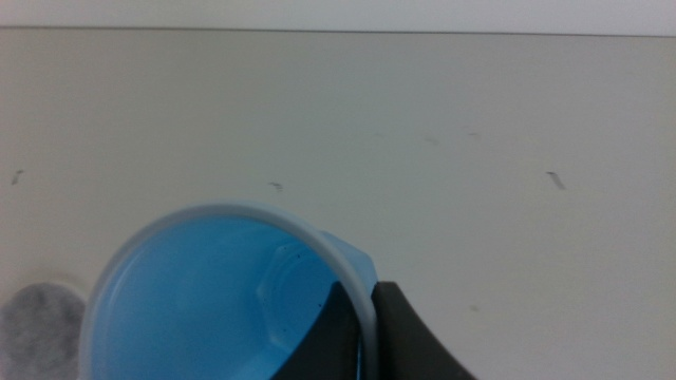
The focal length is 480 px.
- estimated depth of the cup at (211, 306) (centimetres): 16.3
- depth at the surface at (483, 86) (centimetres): 39.2
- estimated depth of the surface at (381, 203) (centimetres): 38.2
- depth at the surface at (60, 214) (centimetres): 38.4
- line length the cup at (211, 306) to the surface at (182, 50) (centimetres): 28.9
